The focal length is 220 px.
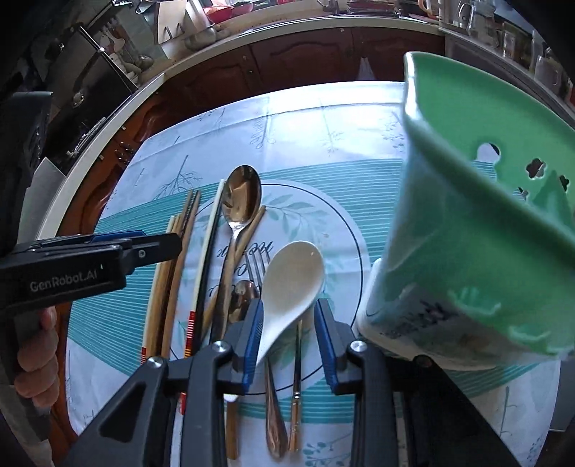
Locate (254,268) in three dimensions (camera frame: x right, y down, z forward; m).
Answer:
(-0.027, 0.016, 0.171)

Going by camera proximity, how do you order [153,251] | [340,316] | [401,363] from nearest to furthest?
[401,363] < [153,251] < [340,316]

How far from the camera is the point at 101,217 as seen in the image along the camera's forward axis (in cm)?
29.7

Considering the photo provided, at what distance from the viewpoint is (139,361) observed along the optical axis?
15.5cm

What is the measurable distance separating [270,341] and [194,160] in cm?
26.1

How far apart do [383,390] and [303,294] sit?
3.62 inches

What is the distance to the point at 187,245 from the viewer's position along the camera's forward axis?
0.200m

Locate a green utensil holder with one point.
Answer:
(478,230)

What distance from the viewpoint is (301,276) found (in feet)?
0.487

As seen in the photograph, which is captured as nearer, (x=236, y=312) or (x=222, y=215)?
(x=236, y=312)

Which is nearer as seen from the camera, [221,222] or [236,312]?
[236,312]

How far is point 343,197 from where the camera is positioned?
0.182 metres

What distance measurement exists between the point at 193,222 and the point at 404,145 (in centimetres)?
24.0

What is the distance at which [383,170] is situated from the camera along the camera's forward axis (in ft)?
0.609

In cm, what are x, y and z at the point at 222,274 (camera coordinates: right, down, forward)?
(-5.4, 2.2, 17.6)

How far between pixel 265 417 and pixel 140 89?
0.885 m

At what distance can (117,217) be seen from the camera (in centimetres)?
27.4

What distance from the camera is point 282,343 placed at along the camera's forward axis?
14.1cm
